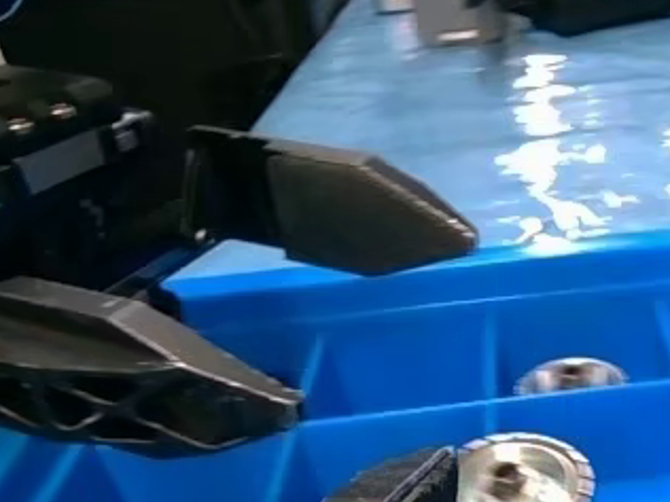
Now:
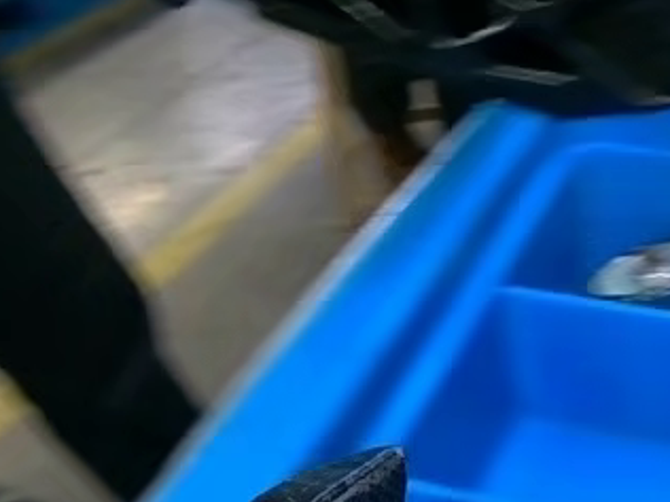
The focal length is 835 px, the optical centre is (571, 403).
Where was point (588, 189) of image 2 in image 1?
hidden
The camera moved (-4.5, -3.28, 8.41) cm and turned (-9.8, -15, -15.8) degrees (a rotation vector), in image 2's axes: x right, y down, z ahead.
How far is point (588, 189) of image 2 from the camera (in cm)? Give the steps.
Match in image 1: hidden, so can't triangulate
Estimated depth ~ 18.5 cm
